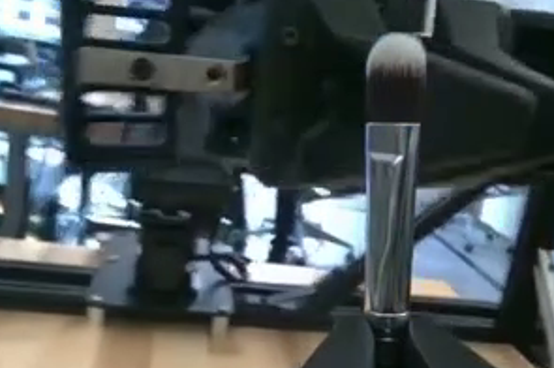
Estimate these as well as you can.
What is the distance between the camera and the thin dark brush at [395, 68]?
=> ~95 mm.
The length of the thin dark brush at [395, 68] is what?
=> ~13 mm.
